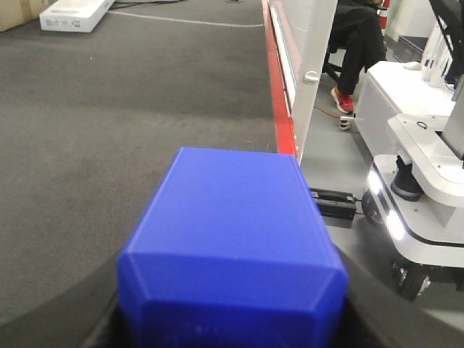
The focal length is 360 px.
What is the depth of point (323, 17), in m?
0.618
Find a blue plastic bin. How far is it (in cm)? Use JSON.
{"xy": [232, 232], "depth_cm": 8.4}
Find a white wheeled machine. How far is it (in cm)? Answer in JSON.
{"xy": [424, 189], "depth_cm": 109.0}
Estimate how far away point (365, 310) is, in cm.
7.6
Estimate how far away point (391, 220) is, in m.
1.259
